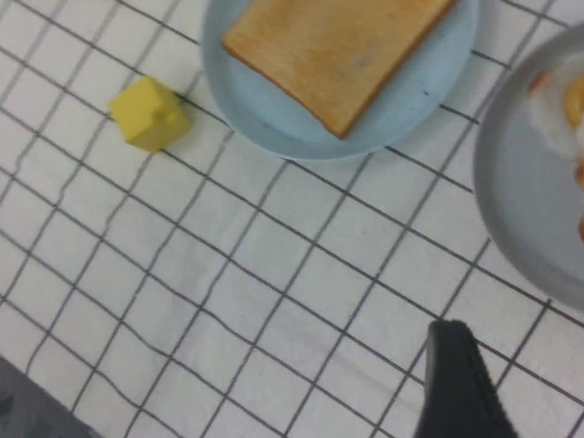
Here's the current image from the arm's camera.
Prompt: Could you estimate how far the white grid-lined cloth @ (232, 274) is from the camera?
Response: Maybe 384 mm.

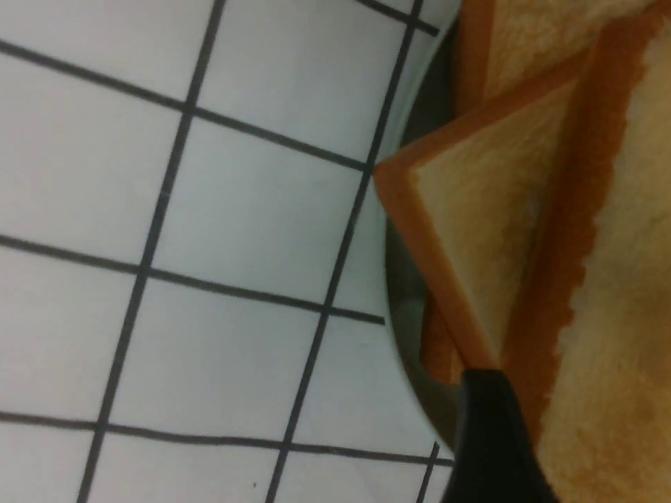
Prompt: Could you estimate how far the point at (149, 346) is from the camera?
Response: Maybe 162 mm.

